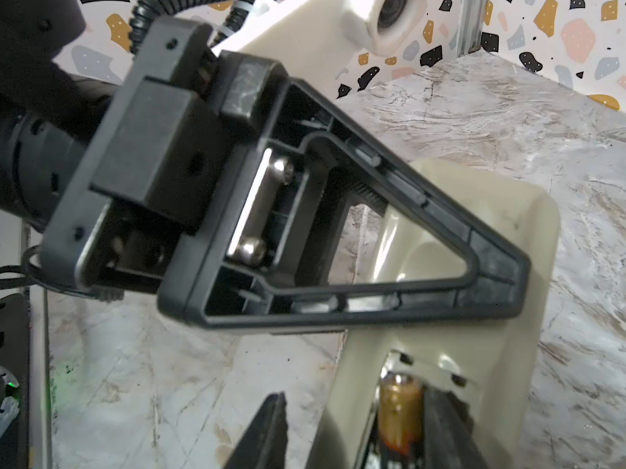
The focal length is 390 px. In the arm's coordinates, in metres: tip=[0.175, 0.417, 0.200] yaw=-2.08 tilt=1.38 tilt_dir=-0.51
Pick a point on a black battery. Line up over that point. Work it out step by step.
Black battery: at (399, 413)
Going straight down, the gripper lands at: (350, 425)
Gap right in the image ~ 0.012 m
Gap up in the image ~ -0.003 m
Image right, in the arm's axes = (cos(yaw), sin(yaw)) = (cos(-2.08), sin(-2.08)) = (-0.487, -0.873)
Image up, in the arm's axes = (-sin(yaw), cos(yaw)) = (0.873, -0.487)
Move = gap right * image right + gap up * image up = 0.012 * (-0.487, -0.873) + (-0.003) * (0.873, -0.487) = (-0.008, -0.009) m
Target = tip + move = (0.175, 0.417) + (-0.008, -0.009) = (0.167, 0.408) m
Distance to move = sqrt((-0.008)**2 + (-0.009)**2) = 0.012 m
Lined up before the move (within 0.02 m)? 0.012 < 0.02, so yes
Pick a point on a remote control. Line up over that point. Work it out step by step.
Remote control: at (480, 208)
Going straight down, the gripper lands at: (350, 425)
Gap right in the image ~ 0.038 m
Gap up in the image ~ 0.039 m
Image right, in the arm's axes = (cos(yaw), sin(yaw)) = (cos(-2.08), sin(-2.08)) = (-0.487, -0.873)
Image up, in the arm's axes = (-sin(yaw), cos(yaw)) = (0.873, -0.487)
Move = gap right * image right + gap up * image up = 0.038 * (-0.487, -0.873) + 0.039 * (0.873, -0.487) = (0.016, -0.052) m
Target = tip + move = (0.175, 0.417) + (0.016, -0.052) = (0.191, 0.365) m
Distance to move = sqrt(0.016**2 + (-0.052)**2) = 0.054 m
Lined up before the move (within 0.02 m)? 0.054 >= 0.02, so no
